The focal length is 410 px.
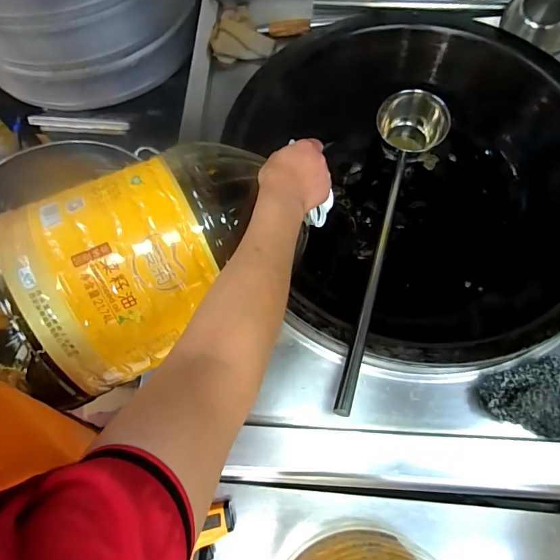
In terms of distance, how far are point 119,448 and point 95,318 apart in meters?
0.253

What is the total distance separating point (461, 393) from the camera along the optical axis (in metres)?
0.671

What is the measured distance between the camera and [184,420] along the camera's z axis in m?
0.280

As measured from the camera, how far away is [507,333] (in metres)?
0.649

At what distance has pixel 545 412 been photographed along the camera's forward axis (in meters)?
0.625

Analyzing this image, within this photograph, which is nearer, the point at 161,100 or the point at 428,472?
the point at 428,472

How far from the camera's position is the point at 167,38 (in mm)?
892

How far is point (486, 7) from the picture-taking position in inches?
33.57

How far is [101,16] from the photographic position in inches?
30.01

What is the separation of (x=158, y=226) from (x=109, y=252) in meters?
0.060

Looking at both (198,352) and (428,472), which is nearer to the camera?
(198,352)

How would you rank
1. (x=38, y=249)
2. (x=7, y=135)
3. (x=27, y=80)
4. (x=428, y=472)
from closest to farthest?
(x=38, y=249), (x=428, y=472), (x=27, y=80), (x=7, y=135)

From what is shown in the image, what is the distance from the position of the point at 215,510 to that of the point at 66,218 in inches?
17.31

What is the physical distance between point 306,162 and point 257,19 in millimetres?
668

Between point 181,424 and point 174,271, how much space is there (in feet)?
0.734

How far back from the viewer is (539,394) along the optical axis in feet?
2.019

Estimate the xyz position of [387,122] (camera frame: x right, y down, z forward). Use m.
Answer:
(0.245, -0.357, 0.933)

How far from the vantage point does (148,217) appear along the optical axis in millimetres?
462

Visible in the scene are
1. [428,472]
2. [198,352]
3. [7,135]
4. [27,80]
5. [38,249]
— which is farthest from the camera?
[7,135]

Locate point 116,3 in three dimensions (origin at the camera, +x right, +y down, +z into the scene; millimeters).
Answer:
(-299, -505, 757)

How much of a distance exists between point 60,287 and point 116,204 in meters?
0.110

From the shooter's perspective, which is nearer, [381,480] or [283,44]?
[381,480]

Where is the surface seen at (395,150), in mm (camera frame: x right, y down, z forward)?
(261, -290, 918)
